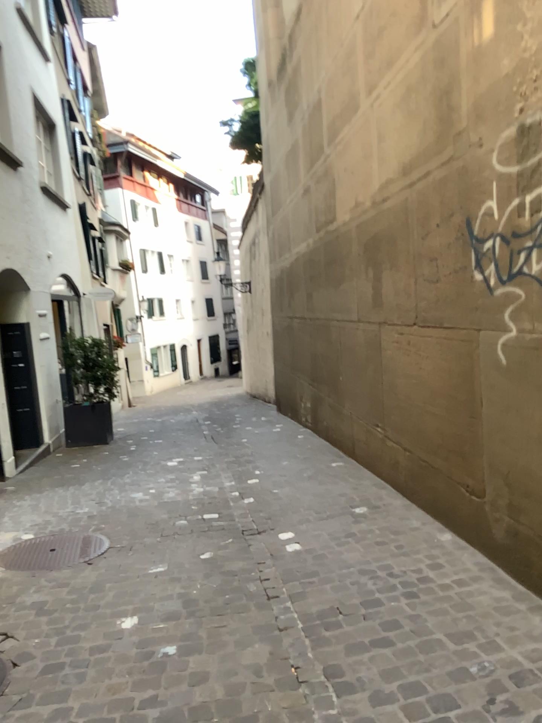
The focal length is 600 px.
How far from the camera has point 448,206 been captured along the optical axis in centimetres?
330

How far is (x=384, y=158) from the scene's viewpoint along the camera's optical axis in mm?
4379

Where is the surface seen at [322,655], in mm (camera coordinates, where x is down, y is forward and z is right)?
(1201, 2398, 207)

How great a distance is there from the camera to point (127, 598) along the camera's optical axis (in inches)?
120

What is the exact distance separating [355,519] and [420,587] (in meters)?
1.13

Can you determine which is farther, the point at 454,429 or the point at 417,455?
the point at 417,455

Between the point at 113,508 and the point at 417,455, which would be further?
the point at 113,508

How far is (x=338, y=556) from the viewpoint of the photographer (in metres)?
3.38

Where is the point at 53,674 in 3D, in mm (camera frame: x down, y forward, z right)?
(1267, 2375, -852)

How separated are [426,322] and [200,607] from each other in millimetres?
2114

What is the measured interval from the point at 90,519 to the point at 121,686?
2395 millimetres

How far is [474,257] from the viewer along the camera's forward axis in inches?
116

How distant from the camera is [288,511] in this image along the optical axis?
433 cm

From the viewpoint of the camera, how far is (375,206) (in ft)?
15.3

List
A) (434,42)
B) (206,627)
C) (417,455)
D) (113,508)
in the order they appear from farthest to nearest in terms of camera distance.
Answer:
1. (113,508)
2. (417,455)
3. (434,42)
4. (206,627)

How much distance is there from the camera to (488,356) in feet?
9.92

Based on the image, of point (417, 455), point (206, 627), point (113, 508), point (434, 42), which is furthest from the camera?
point (113, 508)

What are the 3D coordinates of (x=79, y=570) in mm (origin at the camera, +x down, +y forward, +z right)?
(1258, 3492, -1106)

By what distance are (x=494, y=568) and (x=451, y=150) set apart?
2.17 m

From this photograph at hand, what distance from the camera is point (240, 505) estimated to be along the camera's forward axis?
181 inches

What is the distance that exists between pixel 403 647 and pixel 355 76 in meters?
4.33

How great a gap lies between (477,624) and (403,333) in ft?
7.10

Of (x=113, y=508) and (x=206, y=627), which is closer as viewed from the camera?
(x=206, y=627)
